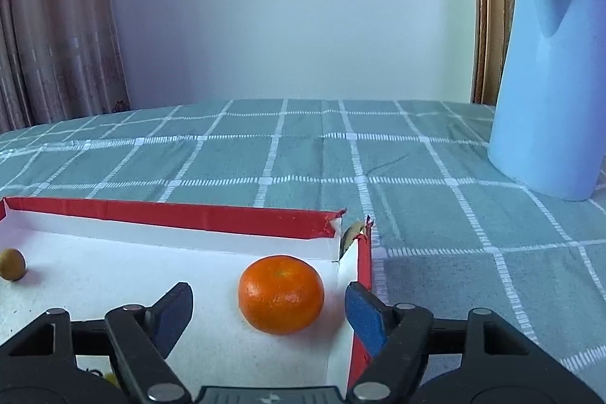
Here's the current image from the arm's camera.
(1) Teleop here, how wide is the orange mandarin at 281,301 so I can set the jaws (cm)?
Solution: 4.4 cm
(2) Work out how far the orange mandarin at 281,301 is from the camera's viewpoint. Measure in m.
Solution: 0.165 m
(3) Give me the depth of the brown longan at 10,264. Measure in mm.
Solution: 210 mm
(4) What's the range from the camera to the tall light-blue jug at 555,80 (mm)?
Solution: 236 mm
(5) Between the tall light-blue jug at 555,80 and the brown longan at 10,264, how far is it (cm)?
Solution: 49.9 cm
